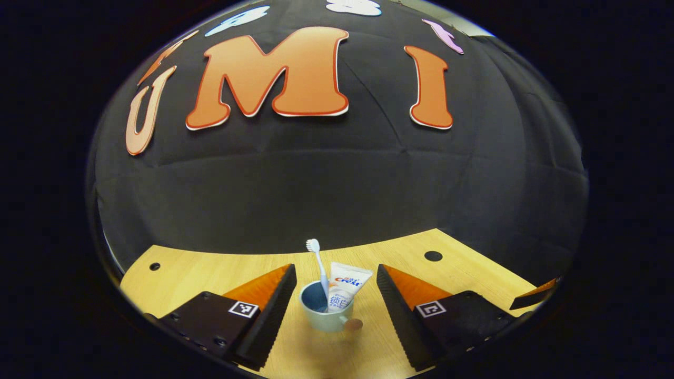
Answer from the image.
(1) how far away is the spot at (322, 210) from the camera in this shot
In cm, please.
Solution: It's about 42.9 cm away.
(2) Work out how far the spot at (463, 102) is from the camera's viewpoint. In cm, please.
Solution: 37.7 cm or so.
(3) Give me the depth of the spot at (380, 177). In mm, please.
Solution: Somewhere near 428 mm.
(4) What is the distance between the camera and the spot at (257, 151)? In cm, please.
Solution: Somewhere near 33.2 cm.
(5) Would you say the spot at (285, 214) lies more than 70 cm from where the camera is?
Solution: No.
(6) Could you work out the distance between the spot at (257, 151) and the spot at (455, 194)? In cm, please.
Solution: approx 67.8 cm
